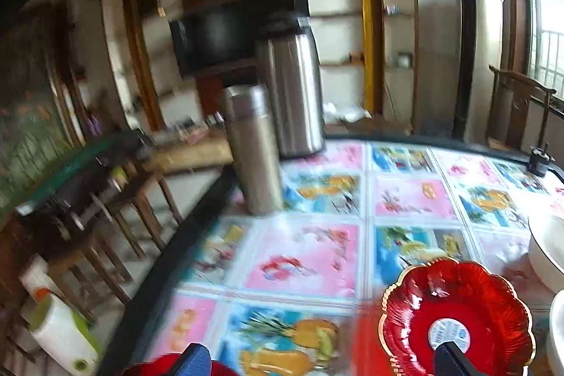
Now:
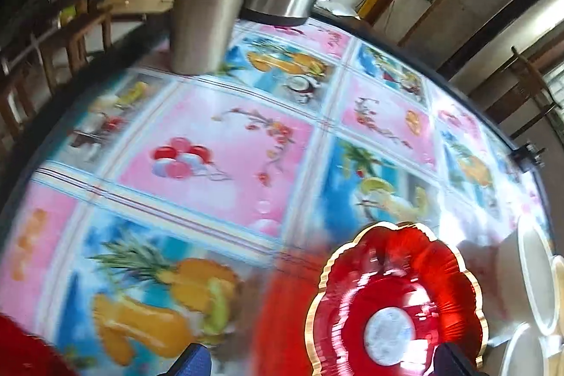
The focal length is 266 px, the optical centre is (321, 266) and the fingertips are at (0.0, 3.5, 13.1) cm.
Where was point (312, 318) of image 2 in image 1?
[383, 335]
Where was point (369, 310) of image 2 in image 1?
[427, 323]
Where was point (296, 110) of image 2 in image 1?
[344, 219]
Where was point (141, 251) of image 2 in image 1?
[270, 322]
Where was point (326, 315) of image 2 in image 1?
[393, 331]
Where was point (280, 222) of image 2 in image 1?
[354, 288]
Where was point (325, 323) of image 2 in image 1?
[394, 337]
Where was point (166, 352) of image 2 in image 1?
[294, 375]
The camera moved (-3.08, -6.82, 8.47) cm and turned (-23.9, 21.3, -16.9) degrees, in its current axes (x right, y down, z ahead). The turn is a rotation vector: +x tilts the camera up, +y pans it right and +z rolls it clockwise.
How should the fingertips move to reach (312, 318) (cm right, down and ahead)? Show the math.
Match in image 1: (383, 335)
Lens distortion: small
Corrected for the turn = (383, 335) rotated by (23.9, -21.3, 16.9) degrees = (277, 222)
Shift in y = 222 − 318 = -96 px
Pixels from centre = 222 − 266 = -44 px
Depth = (focal length × move down − pixels from centre × move ahead) ÷ shift = (266 × (-6.82) − (-44) × 8.47) ÷ (-96) = (-1814.12 − (-372.68)) ÷ (-96) = -1441.44 ÷ (-96) = 15.0 cm
Right of the camera = (x − centre x) × depth ÷ focal length = (312 − 321) × 15.0 ÷ 266 = -0.5 cm
Down from the camera = (y − centre y) × depth ÷ focal length = (318 − 266) × 15.0 ÷ 266 = 2.9 cm
Offset = (right, down, depth) − fingertips = (-0.5, 2.9, 15.0) − (0.0, 3.5, 13.1) = (-0.5, -0.6, 1.9) cm
Is that point where the fingertips would close? no
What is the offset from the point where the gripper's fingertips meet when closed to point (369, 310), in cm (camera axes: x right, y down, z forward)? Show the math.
Match in image 1: (427, 323)
Lens distortion: too large to triangulate
Depth by eye ≈ 18.9 cm
Right of the camera = (x − centre x) × depth ÷ focal length = (369 − 321) × 18.9 ÷ 266 = 3.4 cm
Down from the camera = (y − centre y) × depth ÷ focal length = (310 − 266) × 18.9 ÷ 266 = 3.1 cm
Offset = (right, down, depth) − fingertips = (3.4, 3.1, 18.9) − (0.0, 3.5, 13.1) = (3.4, -0.4, 5.8) cm
Is that point where the fingertips would close? no
